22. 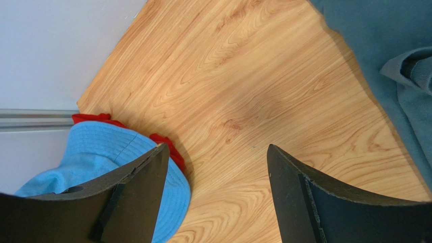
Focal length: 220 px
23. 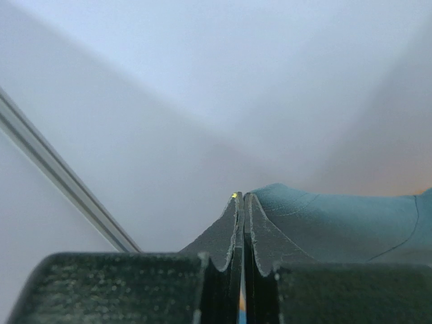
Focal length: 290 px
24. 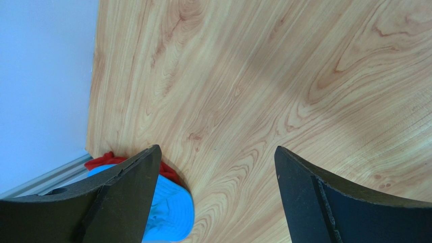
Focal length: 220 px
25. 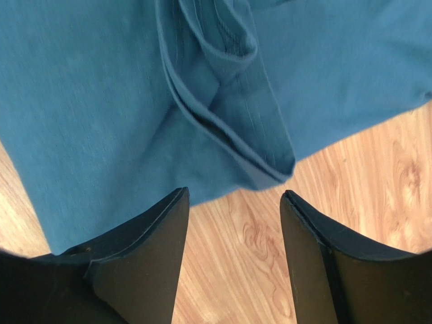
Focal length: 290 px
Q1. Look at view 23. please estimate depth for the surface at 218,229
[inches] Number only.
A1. 3.8

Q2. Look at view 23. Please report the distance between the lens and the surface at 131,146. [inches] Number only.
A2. 23.2

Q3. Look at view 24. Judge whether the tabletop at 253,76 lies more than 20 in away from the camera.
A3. no

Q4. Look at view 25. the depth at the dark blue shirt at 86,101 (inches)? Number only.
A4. 7.0

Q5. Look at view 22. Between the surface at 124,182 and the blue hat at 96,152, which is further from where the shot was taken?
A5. blue hat at 96,152

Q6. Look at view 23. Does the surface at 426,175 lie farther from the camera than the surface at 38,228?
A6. yes

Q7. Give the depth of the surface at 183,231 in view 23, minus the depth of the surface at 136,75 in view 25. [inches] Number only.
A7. 22.4

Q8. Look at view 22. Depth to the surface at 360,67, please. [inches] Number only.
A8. 7.5

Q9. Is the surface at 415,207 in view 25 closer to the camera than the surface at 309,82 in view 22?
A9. no

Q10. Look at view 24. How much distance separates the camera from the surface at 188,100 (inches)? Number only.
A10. 11.9

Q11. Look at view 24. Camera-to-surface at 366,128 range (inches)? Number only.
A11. 7.8

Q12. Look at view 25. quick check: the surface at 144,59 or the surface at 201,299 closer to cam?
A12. surface at 144,59

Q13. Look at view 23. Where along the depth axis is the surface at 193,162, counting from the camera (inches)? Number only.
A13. 24.8

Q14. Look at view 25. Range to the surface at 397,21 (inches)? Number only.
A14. 9.4

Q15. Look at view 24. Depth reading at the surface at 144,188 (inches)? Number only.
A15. 4.5

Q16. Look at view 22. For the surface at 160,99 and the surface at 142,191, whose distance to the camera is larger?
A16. surface at 160,99

